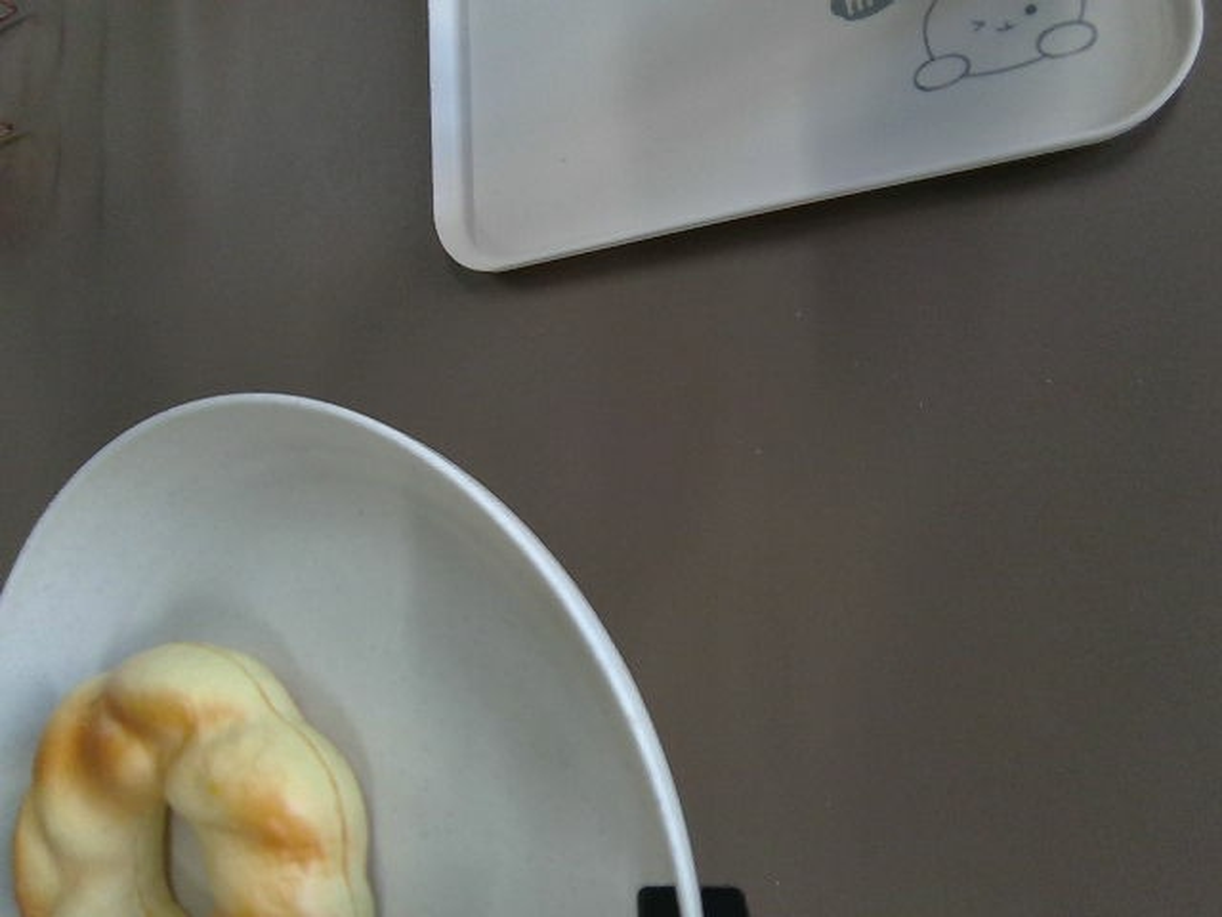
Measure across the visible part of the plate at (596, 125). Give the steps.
Physical size ≈ 28.8 cm
Edges: (434, 134), (1114, 134)
Size in pixels = 1114 - 434 = 680 px
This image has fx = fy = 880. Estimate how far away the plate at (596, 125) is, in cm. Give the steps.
Distance from the camera = focal length × physical size / size in pixels = 880 × 28.8 / 680 = 37.3 cm
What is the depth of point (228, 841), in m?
0.174
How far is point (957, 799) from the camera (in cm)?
30.7
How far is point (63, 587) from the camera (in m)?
0.216
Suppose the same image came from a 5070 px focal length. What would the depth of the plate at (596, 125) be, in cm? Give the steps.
Distance from the camera = focal length × physical size / size in pixels = 5070 × 28.8 / 680 = 214.7 cm
